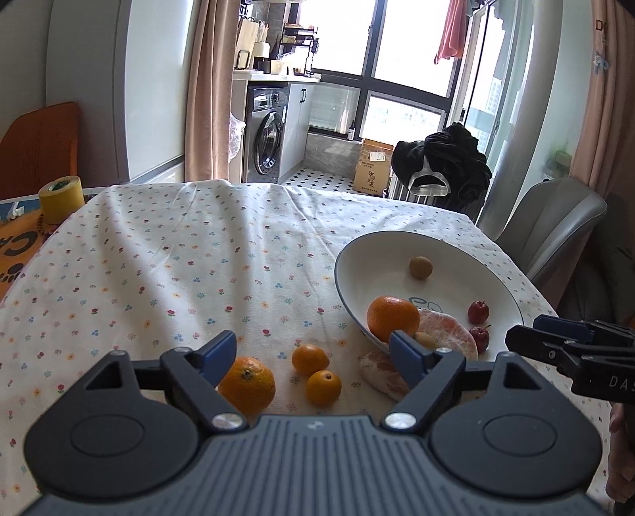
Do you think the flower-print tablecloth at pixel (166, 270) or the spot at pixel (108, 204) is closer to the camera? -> The flower-print tablecloth at pixel (166, 270).
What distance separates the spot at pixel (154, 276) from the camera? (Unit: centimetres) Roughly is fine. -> 26 centimetres.
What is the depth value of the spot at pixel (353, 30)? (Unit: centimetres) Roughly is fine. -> 209 centimetres.
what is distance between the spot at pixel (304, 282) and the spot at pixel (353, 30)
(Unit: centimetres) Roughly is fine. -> 286 centimetres.
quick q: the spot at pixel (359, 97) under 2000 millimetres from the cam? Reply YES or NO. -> NO.
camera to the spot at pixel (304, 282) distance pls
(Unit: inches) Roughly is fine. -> 12 inches.
